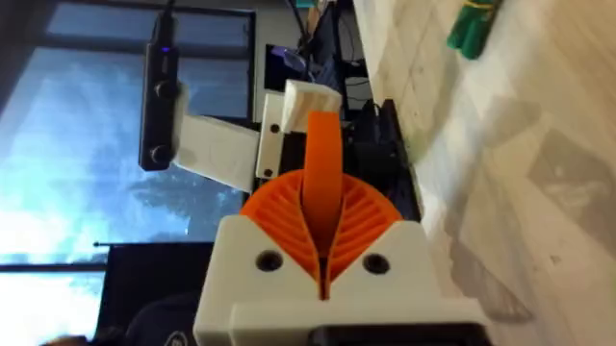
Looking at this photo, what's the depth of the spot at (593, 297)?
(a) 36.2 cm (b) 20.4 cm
(b) 20.4 cm
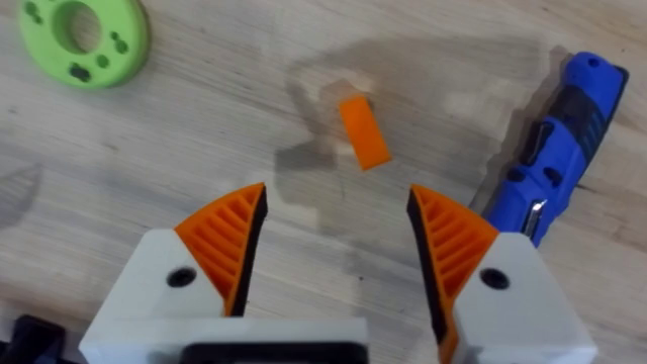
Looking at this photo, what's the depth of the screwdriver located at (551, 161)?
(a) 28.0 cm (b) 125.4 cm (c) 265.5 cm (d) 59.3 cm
(a) 28.0 cm
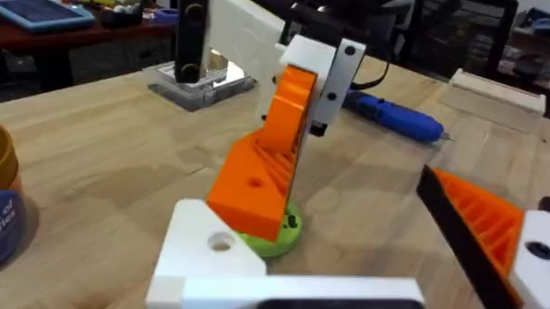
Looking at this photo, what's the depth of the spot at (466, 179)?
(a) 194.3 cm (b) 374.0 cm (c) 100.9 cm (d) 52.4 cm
(d) 52.4 cm
